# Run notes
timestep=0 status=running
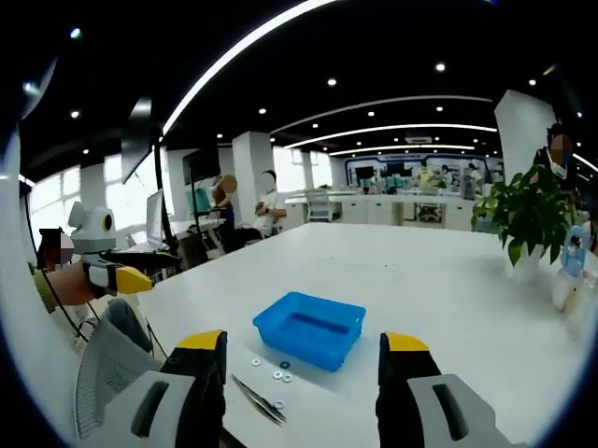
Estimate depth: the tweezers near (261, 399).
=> 0.7 ft.
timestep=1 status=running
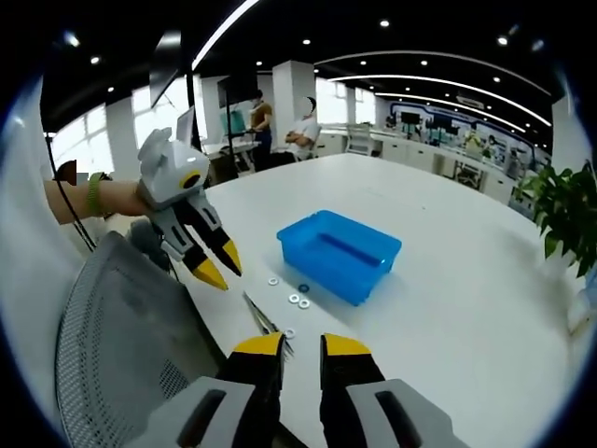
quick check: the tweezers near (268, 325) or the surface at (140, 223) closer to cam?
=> The tweezers near (268, 325).
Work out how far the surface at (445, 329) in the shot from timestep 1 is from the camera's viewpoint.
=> 0.6 ft.
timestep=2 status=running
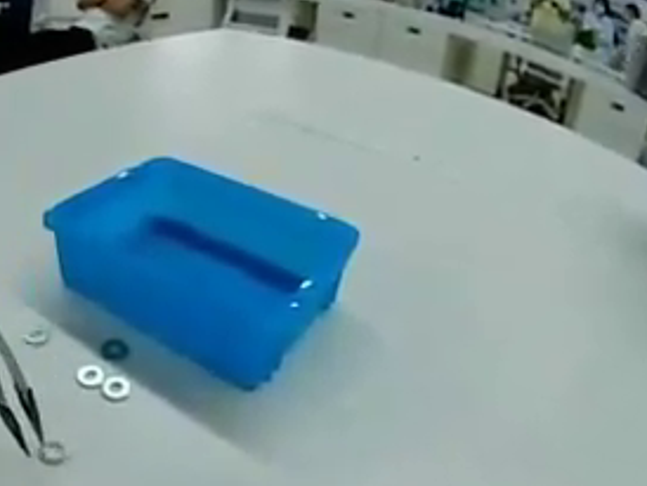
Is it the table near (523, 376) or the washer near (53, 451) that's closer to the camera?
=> The washer.
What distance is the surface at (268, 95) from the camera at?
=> 2.4 ft.
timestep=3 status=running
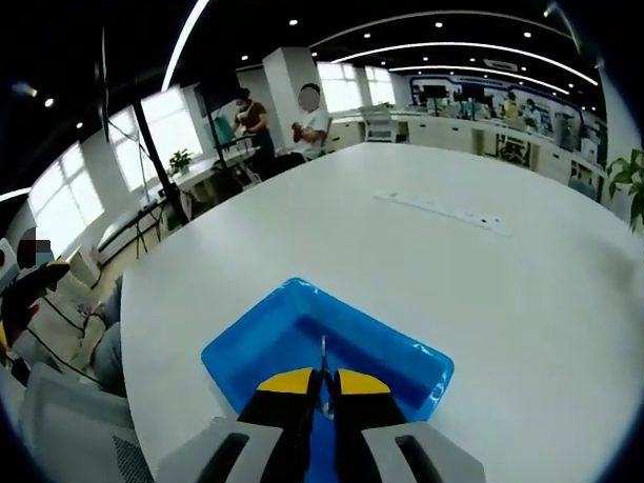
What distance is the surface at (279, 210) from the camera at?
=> 1.6 ft.
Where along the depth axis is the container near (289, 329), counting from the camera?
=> 0.7 ft.
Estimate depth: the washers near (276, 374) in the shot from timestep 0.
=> 0.8 ft.
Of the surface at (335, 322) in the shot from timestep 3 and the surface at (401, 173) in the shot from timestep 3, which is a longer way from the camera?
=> The surface at (401, 173) in the shot from timestep 3.
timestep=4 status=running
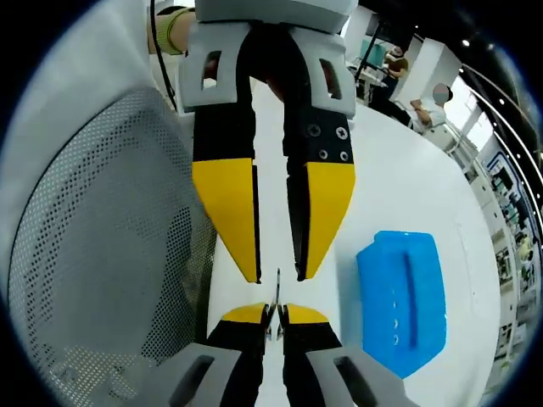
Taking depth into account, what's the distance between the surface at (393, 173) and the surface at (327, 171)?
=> 1.2 ft.
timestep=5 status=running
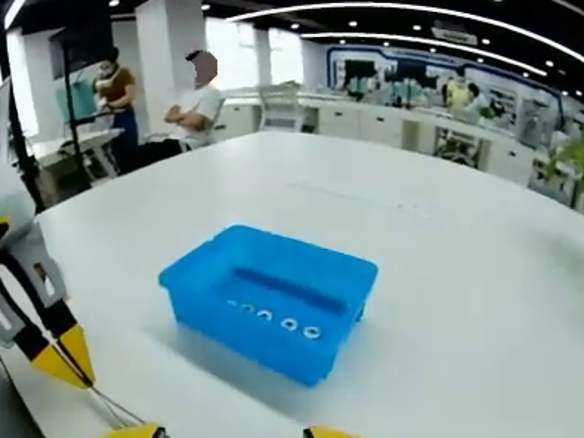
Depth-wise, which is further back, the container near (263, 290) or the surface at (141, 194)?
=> The surface at (141, 194).
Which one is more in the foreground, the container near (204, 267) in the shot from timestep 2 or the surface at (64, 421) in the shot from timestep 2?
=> The surface at (64, 421) in the shot from timestep 2.
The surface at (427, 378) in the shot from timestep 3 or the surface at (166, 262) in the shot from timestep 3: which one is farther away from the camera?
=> The surface at (166, 262) in the shot from timestep 3.
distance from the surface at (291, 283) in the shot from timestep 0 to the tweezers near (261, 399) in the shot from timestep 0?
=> 1.2 ft.
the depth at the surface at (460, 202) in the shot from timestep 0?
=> 6.3 ft.
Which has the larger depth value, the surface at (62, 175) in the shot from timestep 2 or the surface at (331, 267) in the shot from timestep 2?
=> The surface at (62, 175) in the shot from timestep 2.
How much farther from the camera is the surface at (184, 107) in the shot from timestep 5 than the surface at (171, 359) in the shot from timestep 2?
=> 5.9 ft.
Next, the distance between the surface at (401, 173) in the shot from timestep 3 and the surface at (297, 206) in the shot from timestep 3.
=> 1.0 ft.
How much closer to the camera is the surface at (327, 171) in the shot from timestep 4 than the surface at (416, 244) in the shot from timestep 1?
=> 1.0 ft.
